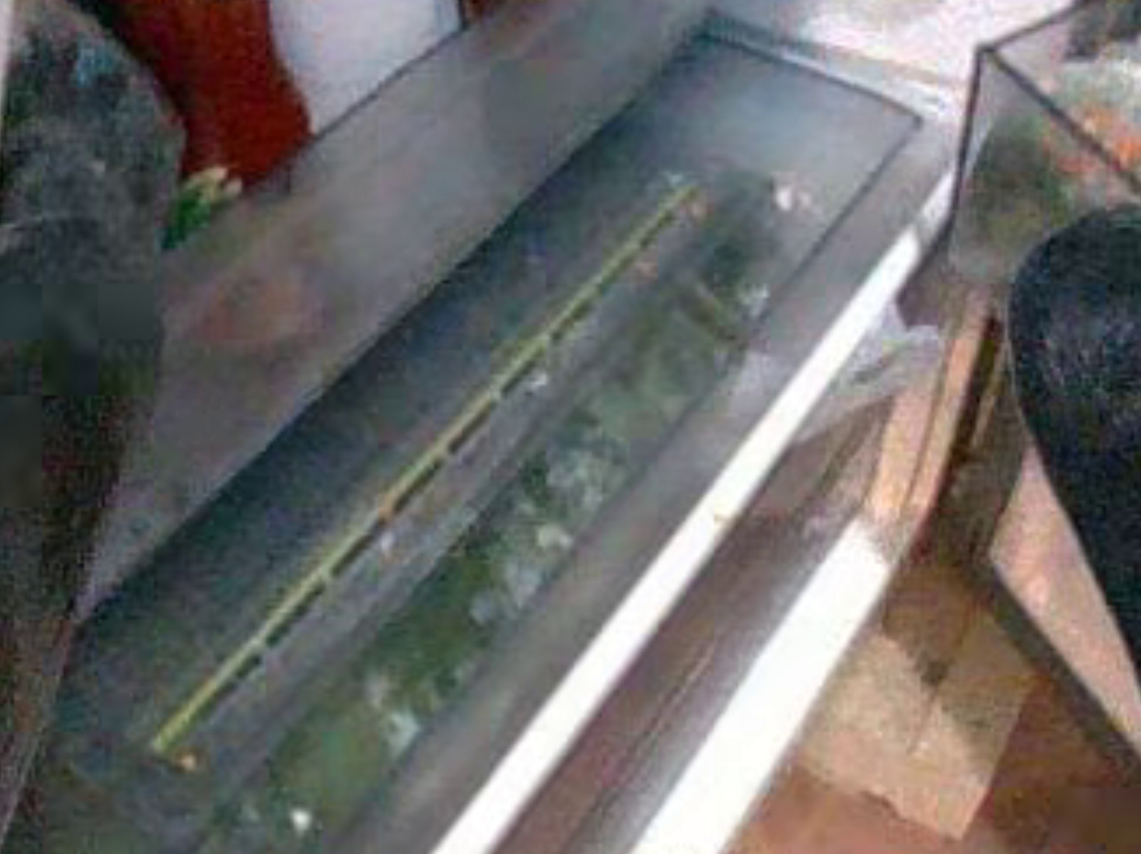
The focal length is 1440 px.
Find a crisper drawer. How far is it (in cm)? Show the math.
Pixel: (323, 701)
Edges: (256, 458), (595, 712)
Span in pixels = √((595 − 256)² + (712 − 458)²) = 424 px
Physical span ≈ 13.1 cm
Depth = focal length × physical span ÷ span in pixels = 1440 × 13.1 ÷ 424 = 44.5 cm
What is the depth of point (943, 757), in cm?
75.0
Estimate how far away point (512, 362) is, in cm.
50.0
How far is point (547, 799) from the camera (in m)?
0.41
